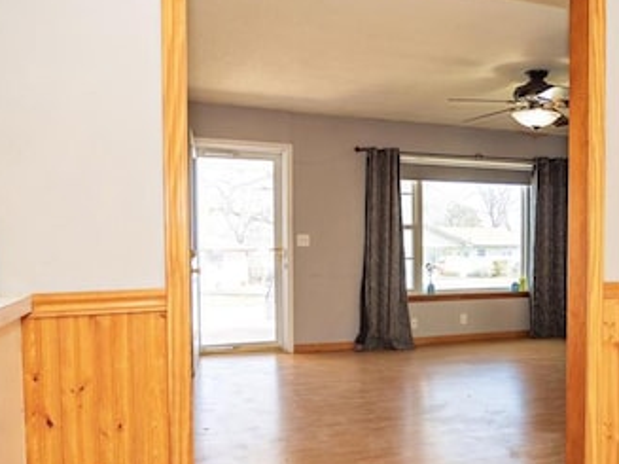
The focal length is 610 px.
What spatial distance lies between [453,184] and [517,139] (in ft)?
3.12

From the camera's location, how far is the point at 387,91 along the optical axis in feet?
17.8

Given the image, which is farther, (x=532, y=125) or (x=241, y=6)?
(x=532, y=125)

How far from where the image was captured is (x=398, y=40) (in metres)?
4.13

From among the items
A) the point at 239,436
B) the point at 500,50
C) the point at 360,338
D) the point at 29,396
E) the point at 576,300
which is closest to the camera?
the point at 29,396

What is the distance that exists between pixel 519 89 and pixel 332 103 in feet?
6.24

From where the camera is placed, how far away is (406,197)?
692 centimetres

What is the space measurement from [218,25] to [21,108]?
98.5 inches

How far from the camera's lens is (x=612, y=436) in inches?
83.7

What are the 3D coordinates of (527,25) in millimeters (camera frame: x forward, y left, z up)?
(3741, -1353, 1274)

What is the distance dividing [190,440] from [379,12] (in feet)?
9.04

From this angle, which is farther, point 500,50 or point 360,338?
point 360,338

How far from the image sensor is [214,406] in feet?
13.7

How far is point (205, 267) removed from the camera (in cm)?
641

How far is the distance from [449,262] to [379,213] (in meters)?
1.25

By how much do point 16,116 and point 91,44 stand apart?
0.27 metres

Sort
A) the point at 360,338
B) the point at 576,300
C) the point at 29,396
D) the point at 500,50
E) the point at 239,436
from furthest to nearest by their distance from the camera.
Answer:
1. the point at 360,338
2. the point at 500,50
3. the point at 239,436
4. the point at 576,300
5. the point at 29,396

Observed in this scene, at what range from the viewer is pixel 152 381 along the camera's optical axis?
1.78 m

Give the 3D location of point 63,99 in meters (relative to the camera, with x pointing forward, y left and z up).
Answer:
(1.76, 0.62, 0.33)

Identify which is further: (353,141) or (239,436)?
(353,141)

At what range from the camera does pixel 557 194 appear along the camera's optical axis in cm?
696

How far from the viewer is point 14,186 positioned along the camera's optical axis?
5.70 ft

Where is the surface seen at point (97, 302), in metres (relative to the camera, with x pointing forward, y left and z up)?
(1.76, 0.55, -0.19)
